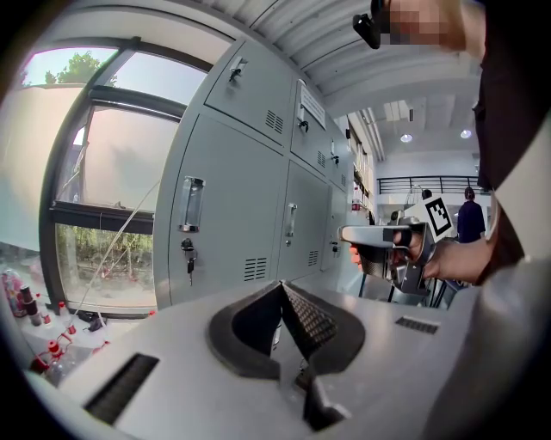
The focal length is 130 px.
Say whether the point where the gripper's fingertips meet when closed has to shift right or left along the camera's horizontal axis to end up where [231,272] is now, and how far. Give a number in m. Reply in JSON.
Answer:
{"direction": "left", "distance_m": 0.120}

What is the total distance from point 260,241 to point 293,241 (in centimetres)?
13.8

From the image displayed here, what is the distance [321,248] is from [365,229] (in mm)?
437

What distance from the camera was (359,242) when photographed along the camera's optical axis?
0.18 m

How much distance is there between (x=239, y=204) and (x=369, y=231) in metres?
0.27

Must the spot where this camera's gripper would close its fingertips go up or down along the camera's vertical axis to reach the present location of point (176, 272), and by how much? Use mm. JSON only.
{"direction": "down", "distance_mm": 53}

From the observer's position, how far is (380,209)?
181.75 inches

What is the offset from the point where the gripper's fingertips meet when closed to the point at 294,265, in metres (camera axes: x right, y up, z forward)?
(0.055, -0.119, 0.346)

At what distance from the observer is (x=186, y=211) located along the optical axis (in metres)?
0.22

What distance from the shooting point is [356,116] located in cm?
323.3

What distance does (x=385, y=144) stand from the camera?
4341mm

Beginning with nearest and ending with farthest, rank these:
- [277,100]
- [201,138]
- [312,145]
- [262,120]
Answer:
[201,138] → [262,120] → [277,100] → [312,145]

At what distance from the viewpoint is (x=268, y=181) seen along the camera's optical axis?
0.36 metres

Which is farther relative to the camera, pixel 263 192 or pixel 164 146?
pixel 164 146

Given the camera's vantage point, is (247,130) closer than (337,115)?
Yes

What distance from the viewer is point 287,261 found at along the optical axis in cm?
42.9

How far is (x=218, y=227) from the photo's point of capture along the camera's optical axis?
26.9cm

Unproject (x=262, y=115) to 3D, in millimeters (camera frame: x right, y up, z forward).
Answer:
(-46, 309, 326)

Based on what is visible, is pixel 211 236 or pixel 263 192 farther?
pixel 263 192

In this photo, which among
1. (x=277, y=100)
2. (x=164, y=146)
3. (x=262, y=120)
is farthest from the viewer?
(x=164, y=146)

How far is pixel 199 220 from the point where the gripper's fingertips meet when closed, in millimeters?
218

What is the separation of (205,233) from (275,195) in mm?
215

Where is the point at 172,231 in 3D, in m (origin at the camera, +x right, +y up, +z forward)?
(-0.198, -0.024, 0.206)

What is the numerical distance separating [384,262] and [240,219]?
1.029 ft

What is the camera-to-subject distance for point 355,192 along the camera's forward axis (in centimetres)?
101.7

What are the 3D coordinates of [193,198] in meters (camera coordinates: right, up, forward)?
(-0.167, 0.041, 0.230)

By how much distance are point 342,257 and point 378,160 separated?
6423 mm
